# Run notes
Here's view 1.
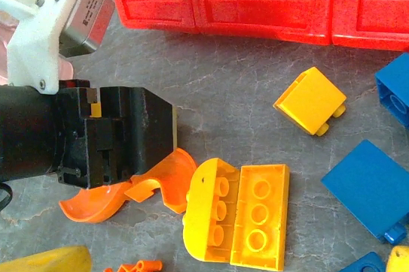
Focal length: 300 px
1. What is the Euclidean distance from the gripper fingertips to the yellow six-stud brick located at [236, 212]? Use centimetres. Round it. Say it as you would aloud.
Eleven centimetres
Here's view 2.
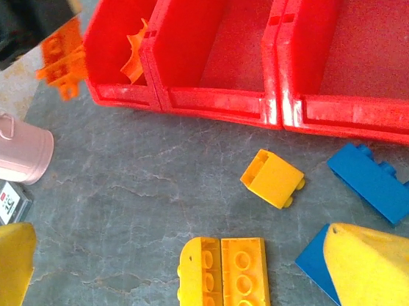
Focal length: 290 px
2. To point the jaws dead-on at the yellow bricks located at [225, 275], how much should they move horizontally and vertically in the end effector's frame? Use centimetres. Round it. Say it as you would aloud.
Right three centimetres, down twelve centimetres
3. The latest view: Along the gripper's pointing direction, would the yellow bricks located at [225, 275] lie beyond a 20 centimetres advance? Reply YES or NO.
NO
